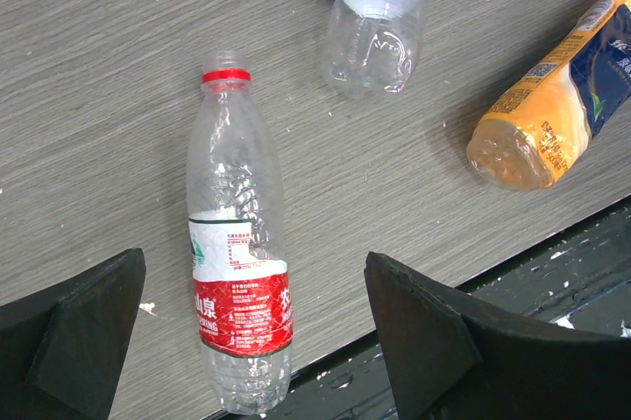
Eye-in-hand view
**Question:** Tell me the distance from the camera to the red label at pixel <243, 308>. Give it in meters. Digits only.
**Answer:** 0.224

**Question:** Does the ray from the fingers go within 0.042 metres of the red label at pixel <243, 308>?
**Answer:** Nope.

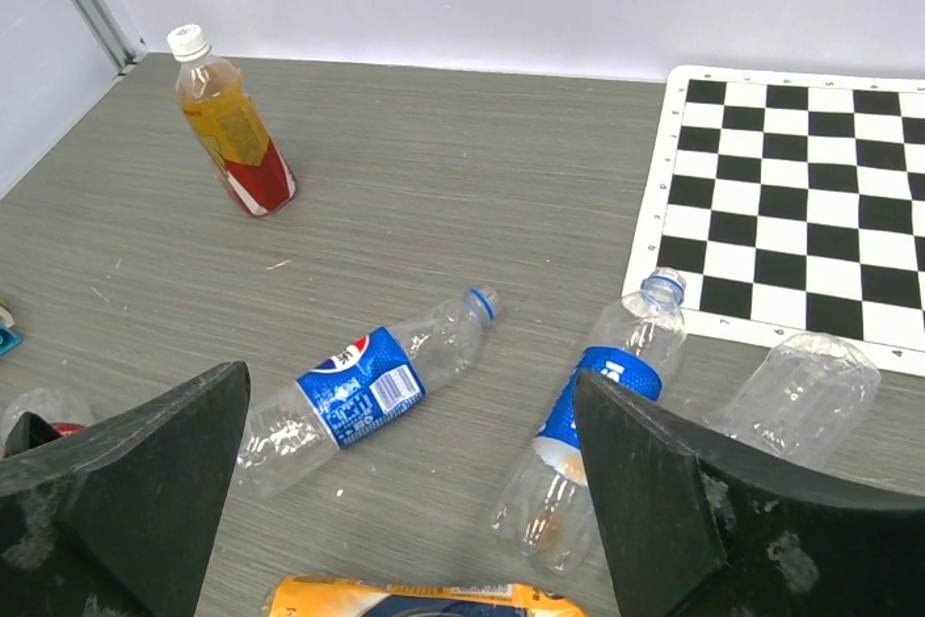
**Question:** Tell me the distance from the camera to the white cap at pixel <188, 45>. Give it in meters. Digits only.
**Answer:** 0.467

